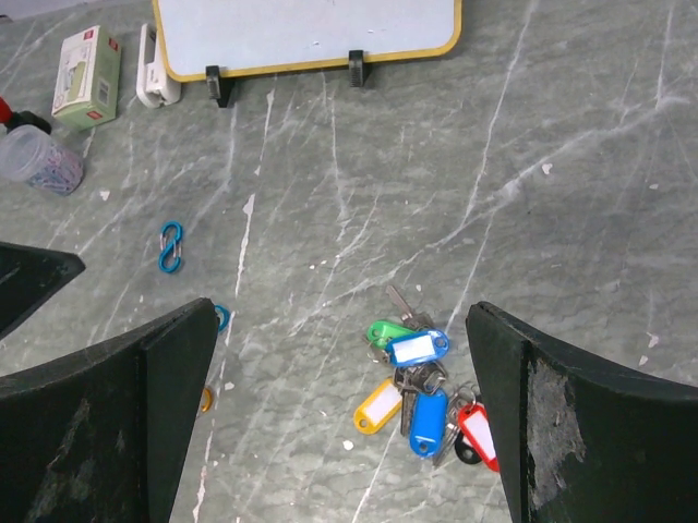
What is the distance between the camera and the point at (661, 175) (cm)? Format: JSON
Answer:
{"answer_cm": 32.0}
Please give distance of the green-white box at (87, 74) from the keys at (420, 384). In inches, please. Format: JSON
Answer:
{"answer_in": 18.7}
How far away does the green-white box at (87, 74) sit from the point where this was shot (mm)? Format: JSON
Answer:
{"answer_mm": 466}
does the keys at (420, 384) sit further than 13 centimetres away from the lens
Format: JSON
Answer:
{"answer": true}
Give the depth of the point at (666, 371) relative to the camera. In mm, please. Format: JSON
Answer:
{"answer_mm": 283}
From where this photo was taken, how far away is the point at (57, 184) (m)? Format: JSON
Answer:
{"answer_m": 0.455}
